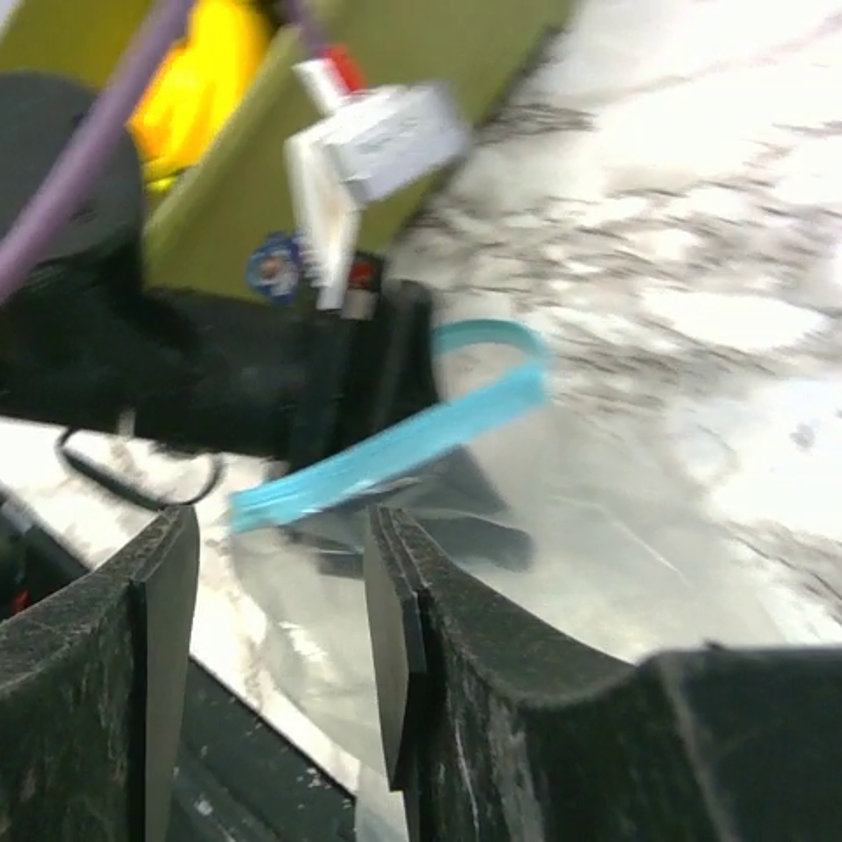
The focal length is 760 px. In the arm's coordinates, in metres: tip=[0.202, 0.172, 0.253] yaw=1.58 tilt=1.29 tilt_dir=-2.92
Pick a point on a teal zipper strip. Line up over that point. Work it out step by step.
Teal zipper strip: pixel (288, 499)
Spot straight below the gripper: (622, 615)
Offset right in the picture ≈ -0.047 m
Offset up in the picture ≈ 0.023 m
Picture right, in the arm's axes = (cos(yaw), sin(yaw)) = (cos(1.58), sin(1.58)) = (-0.009, 1.000)
Picture up, in the arm's axes = (-sin(yaw), cos(yaw)) = (-1.000, -0.009)
Move = offset right × picture right + offset up × picture up = -0.047 × (-0.009, 1.000) + 0.023 × (-1.000, -0.009) = (-0.023, -0.047) m
Target = tip + move = (0.202, 0.172) + (-0.023, -0.047) = (0.179, 0.125) m
Length of the move = √((-0.023)² + (-0.047)²) = 0.052 m
Lined up before the move (within 0.02 m)? 0.052 ≥ 0.02, so no
